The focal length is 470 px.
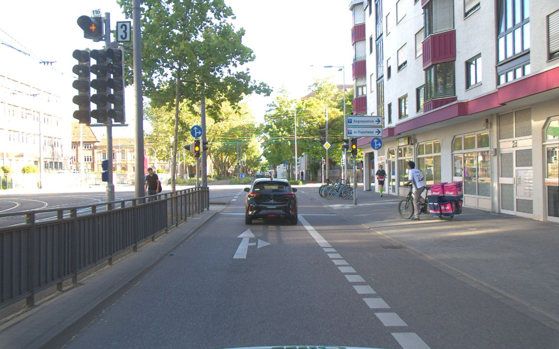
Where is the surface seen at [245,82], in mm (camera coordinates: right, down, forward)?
(-1357, -2964, 16414)

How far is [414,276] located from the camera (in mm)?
7346

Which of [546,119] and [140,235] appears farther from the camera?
[546,119]

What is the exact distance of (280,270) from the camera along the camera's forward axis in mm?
7735

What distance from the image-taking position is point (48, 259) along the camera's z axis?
5302 millimetres

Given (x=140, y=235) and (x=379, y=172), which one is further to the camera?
(x=379, y=172)

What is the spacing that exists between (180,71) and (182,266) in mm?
9017

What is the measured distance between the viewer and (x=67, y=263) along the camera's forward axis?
5785 millimetres

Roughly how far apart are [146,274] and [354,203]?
1757cm

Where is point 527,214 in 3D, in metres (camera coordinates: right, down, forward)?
(7.81, 1.30, 15.07)

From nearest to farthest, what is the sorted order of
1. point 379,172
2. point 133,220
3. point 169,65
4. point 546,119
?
point 133,220 → point 546,119 → point 169,65 → point 379,172

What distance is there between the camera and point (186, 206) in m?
14.6

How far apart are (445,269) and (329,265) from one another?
1960 mm

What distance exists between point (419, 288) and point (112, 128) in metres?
6.26

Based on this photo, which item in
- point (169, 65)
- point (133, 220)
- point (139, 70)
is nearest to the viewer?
point (133, 220)

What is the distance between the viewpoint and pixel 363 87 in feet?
124

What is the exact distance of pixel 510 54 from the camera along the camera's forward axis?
52.3 ft

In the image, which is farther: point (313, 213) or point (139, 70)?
point (313, 213)

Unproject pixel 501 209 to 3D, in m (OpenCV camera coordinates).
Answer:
(7.72, 1.29, 16.69)

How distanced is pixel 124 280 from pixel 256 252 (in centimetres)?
347

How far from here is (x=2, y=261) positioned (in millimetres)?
4410

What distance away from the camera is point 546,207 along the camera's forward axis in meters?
14.0

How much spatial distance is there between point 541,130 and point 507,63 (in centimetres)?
303
